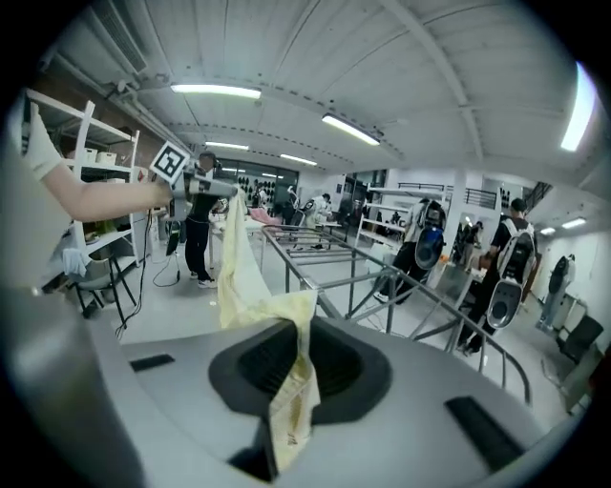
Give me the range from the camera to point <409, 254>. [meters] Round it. 1.6 metres, roughly.
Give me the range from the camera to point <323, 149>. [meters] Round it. 3.9 metres, roughly.
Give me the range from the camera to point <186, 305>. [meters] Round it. 1.2 metres, roughly.
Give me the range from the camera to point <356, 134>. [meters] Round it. 2.1 metres, roughly.
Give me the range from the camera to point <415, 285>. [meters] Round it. 0.5 metres, roughly.
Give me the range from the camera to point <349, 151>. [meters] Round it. 3.6 metres, roughly.
